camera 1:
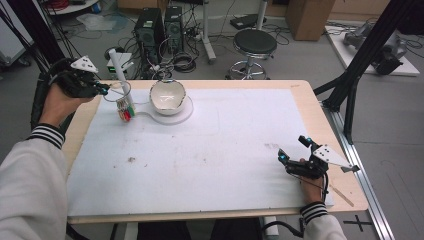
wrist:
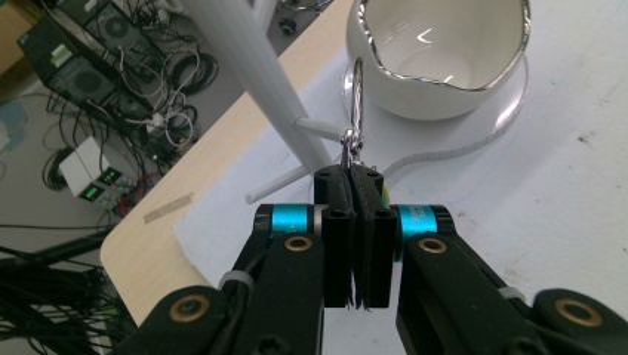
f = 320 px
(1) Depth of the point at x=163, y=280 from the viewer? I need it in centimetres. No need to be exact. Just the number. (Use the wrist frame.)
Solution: 33
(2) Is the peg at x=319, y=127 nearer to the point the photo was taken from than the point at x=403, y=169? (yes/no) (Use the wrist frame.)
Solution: Yes.
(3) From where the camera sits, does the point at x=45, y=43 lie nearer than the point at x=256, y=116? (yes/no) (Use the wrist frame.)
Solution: No.
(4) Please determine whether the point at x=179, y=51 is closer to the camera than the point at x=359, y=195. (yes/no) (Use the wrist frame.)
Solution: No.
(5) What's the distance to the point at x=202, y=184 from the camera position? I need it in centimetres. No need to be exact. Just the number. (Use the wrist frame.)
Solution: 37
